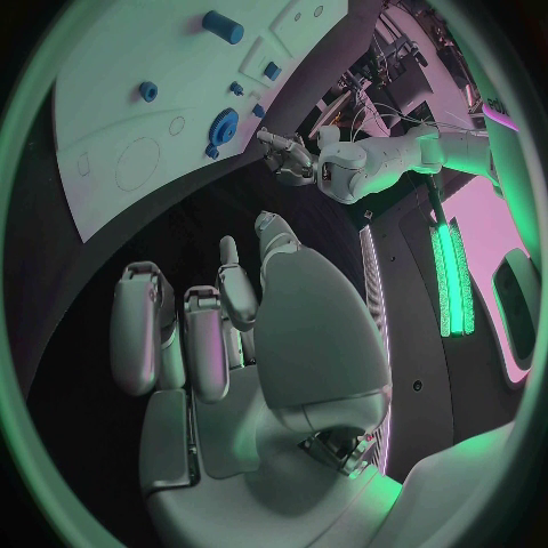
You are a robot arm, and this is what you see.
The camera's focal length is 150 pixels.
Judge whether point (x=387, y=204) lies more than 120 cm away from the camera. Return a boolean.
true

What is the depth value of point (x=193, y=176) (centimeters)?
28.5 cm

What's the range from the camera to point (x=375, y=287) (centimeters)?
168.7 cm

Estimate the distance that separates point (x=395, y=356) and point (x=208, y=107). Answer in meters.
1.791 m

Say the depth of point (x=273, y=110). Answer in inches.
12.8 in

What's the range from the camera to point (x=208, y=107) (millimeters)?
160 mm

